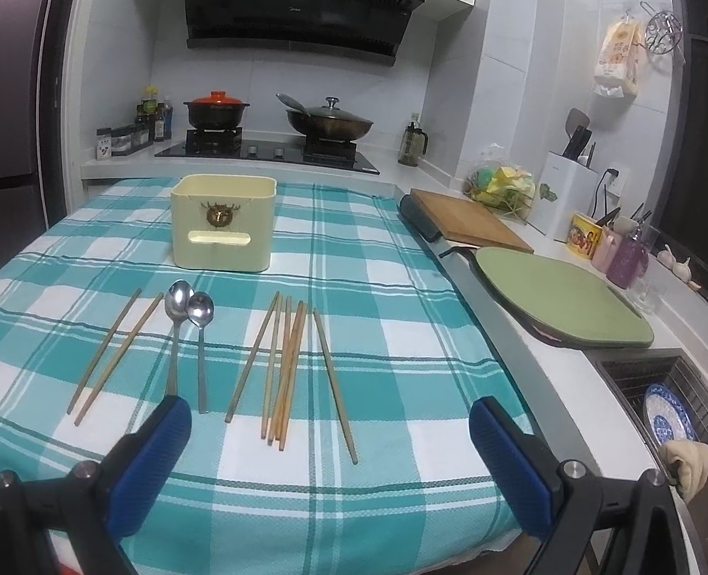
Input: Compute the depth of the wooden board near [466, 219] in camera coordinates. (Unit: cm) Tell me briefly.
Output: The depth is 71.8 centimetres.
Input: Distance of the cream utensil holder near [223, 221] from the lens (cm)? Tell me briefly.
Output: The cream utensil holder near [223, 221] sits about 45.8 centimetres away.
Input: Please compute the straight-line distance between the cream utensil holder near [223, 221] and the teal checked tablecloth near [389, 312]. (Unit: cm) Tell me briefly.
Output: About 27.6 centimetres.
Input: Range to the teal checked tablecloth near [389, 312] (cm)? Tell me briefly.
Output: Its depth is about 49.0 centimetres.
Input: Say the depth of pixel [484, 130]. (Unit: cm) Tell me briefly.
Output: The camera is 99.2 centimetres from pixel [484, 130].
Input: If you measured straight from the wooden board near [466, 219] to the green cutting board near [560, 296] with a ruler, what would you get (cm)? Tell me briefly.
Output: About 29.4 centimetres.
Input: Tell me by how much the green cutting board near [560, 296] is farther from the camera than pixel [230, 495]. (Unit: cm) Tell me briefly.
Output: Looks like 28.0 centimetres.
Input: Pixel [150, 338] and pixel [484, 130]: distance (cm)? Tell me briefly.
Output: ~111.4 centimetres
